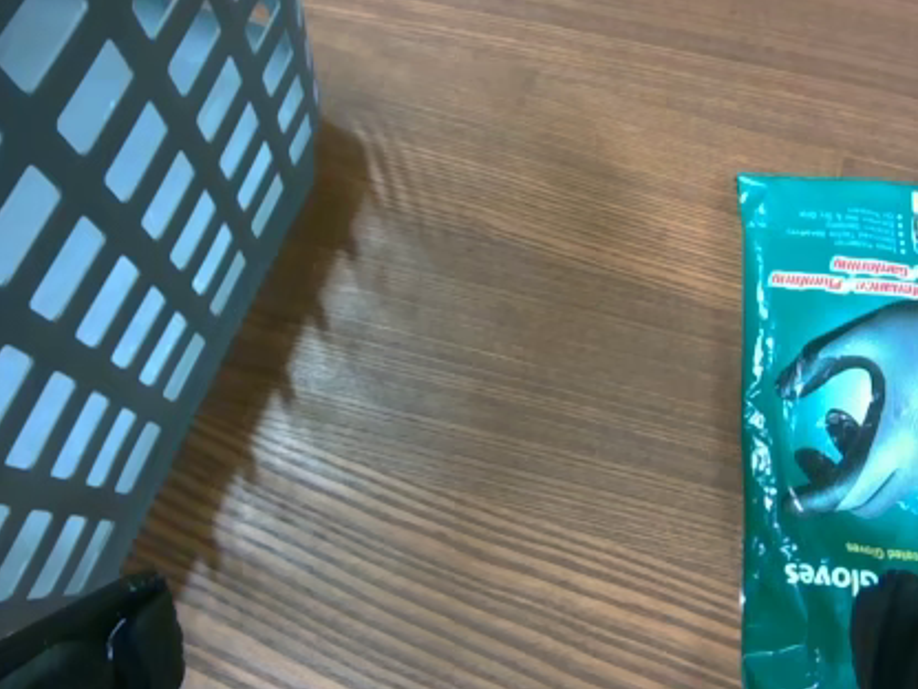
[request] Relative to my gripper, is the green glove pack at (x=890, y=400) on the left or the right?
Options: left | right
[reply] right
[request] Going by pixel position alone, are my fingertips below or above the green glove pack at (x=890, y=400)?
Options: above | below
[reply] below
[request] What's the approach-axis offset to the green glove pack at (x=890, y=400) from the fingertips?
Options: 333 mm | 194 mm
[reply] 194 mm
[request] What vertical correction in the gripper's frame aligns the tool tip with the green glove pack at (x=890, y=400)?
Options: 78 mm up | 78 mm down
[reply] 78 mm down
